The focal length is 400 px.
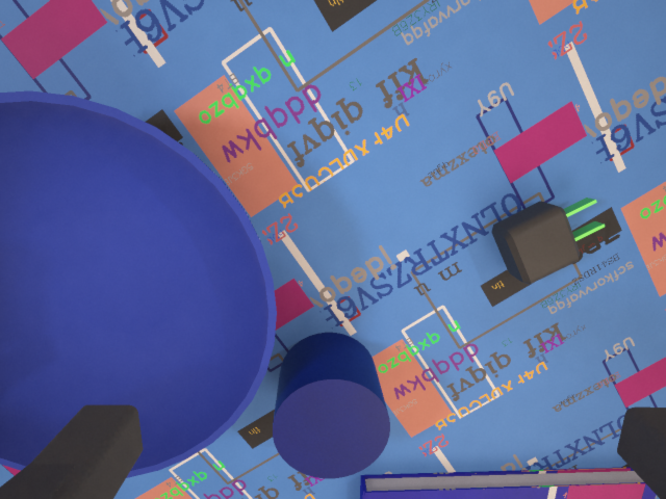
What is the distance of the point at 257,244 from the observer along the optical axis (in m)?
0.144

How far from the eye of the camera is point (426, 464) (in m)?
0.232

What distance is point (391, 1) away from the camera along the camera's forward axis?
16.7cm

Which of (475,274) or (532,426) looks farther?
(532,426)

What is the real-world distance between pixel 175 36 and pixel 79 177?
0.072 m

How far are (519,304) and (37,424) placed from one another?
0.765ft

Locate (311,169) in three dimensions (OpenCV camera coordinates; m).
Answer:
(-0.010, -0.036, 0.184)

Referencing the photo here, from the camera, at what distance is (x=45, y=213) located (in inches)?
7.02

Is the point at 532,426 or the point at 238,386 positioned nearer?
the point at 238,386

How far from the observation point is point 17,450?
16.8 cm

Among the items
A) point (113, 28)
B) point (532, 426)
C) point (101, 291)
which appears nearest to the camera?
point (113, 28)

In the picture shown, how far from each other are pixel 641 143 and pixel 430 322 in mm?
129

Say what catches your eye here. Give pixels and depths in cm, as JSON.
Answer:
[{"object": "cylinder", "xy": [330, 408], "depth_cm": 17.0}, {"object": "bowl", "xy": [122, 282], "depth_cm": 19.0}, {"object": "plug", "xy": [540, 239], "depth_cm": 17.7}]

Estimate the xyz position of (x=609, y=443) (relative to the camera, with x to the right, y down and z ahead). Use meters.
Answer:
(0.161, 0.113, 0.235)

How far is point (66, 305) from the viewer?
191 millimetres

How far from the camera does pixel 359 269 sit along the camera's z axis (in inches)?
7.80

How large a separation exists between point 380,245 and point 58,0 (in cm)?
16.8

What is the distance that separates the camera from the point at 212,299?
0.191 metres
